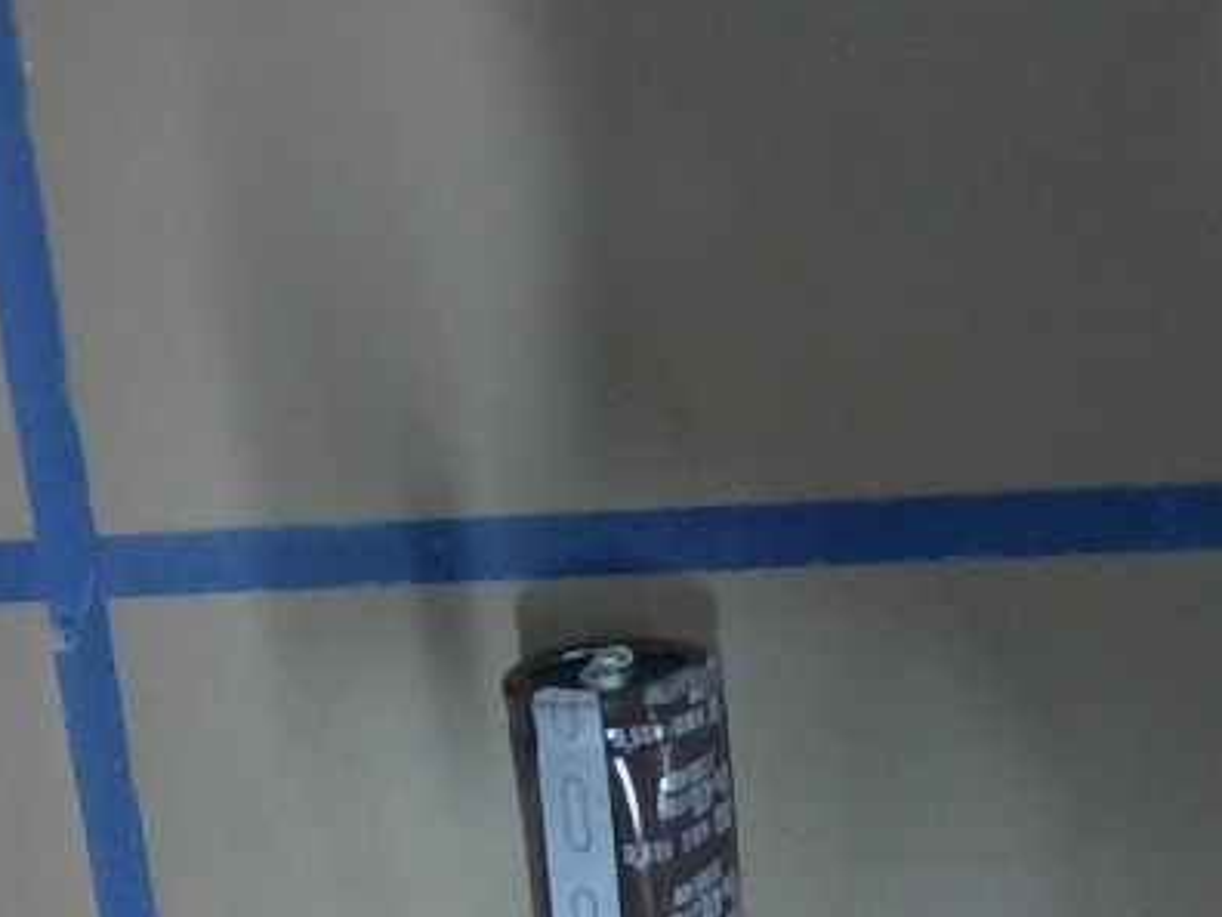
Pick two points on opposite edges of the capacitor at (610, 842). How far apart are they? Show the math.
Real size ≈ 2.9 cm
Endpoints: (530, 852), (736, 829)
Apparent size = √((736 − 530)² + (852 − 829)²) = 207 px
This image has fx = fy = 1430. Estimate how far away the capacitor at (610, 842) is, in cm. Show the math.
Depth = focal length × real size / apparent size = 1430 × 2.9 / 207 = 20.0 cm
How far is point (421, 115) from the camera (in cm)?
19.8
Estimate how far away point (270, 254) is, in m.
0.20
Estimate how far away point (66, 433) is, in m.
0.21
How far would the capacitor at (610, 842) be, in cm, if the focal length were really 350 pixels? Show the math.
Depth = focal length × real size / apparent size = 350 × 2.9 / 207 = 4.9 cm
